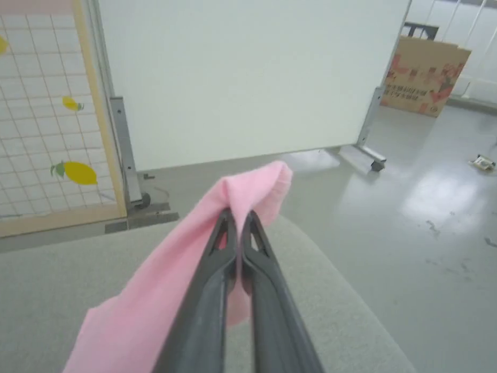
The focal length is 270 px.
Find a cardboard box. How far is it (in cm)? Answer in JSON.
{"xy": [429, 62], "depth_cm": 189.7}
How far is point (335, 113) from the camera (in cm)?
119.6
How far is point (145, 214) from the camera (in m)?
0.936
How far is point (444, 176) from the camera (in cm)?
134.9
